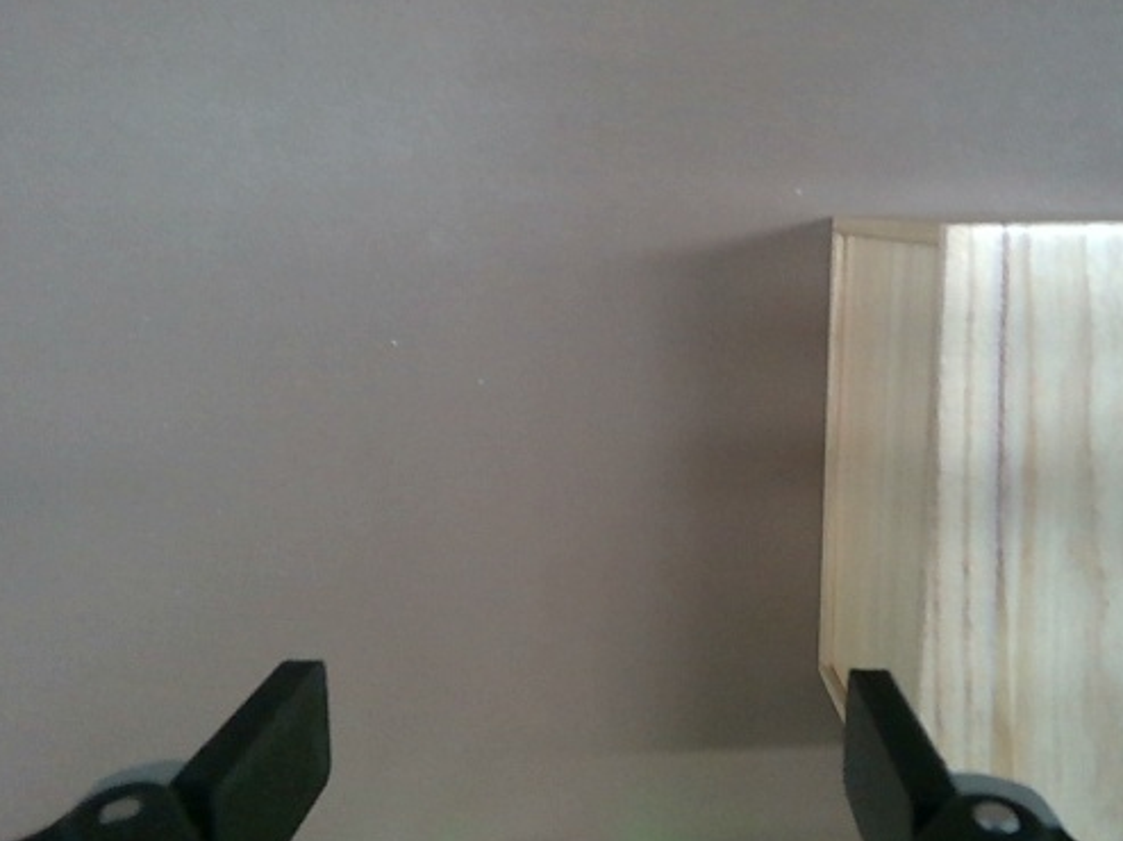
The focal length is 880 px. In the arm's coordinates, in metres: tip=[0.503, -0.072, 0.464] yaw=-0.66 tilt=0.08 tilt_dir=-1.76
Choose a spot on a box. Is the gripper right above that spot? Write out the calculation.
Box: at (1115, 514)
Where the gripper would land: (605, 369)
Gap right in the image ≈ 0.257 m
Gap up in the image ≈ -0.051 m
Image right, in the arm's axes = (cos(yaw), sin(yaw)) = (cos(-0.66), sin(-0.66)) = (0.790, -0.613)
Image up, in the arm's axes = (-sin(yaw), cos(yaw)) = (0.613, 0.790)
Move = gap right × image right + gap up × image up = 0.257 × (0.790, -0.613) + (-0.051) × (0.613, 0.790) = (0.172, -0.198) m
New position = tip + move = (0.503, -0.072) + (0.172, -0.198) = (0.675, -0.270) m
Length of the move = √(0.172² + (-0.198)²) = 0.262 m
Lined up (within 0.02 m)? 0.262 ≥ 0.02, so no
